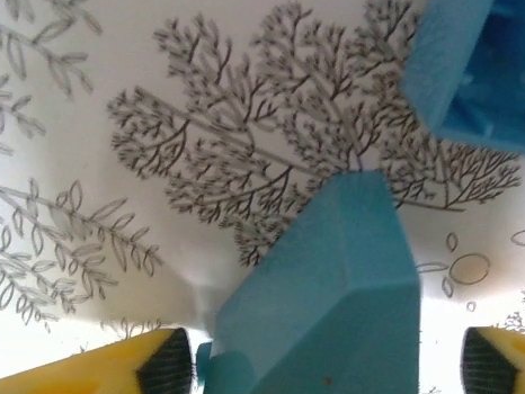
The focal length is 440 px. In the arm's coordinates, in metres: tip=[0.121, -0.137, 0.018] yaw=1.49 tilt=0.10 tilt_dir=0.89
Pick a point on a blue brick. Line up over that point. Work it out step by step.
Blue brick: pixel (321, 300)
Going straight down, the gripper lands at: (327, 348)
Gap right in the image ~ -0.002 m
Gap up in the image ~ 0.029 m
Image right, in the arm's axes = (cos(yaw), sin(yaw)) = (cos(1.49), sin(1.49)) = (0.081, 0.997)
Image up, in the arm's axes = (-sin(yaw), cos(yaw)) = (-0.997, 0.081)
Move = gap right * image right + gap up * image up = -0.002 * (0.081, 0.997) + 0.029 * (-0.997, 0.081) = (-0.029, 0.000) m
New position = tip + move = (0.121, -0.137) + (-0.029, 0.000) = (0.092, -0.137) m
Distance to move = sqrt((-0.029)**2 + 0.000**2) = 0.029 m
Lined up to begin with (within 0.02 m)? 0.029 >= 0.02, so no
